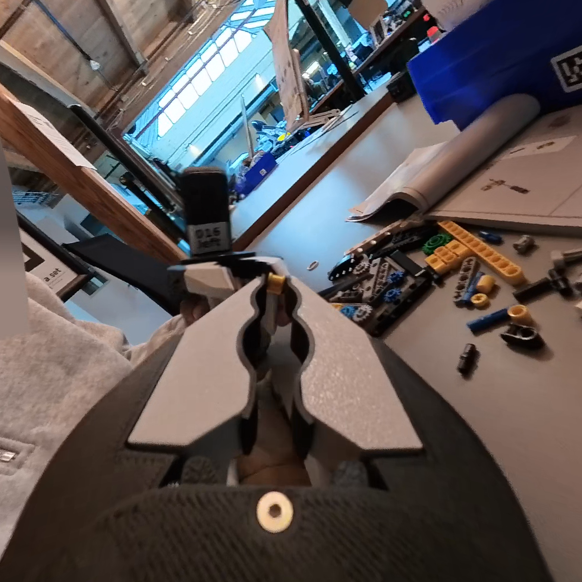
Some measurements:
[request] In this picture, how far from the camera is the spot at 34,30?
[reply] 3.303 meters.
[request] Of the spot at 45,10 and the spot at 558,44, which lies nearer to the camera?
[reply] The spot at 558,44.
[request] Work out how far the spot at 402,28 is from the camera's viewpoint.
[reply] 2.167 meters.
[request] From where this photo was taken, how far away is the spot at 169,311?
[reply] 1.149 meters.
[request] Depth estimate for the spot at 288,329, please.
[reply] 0.319 meters.
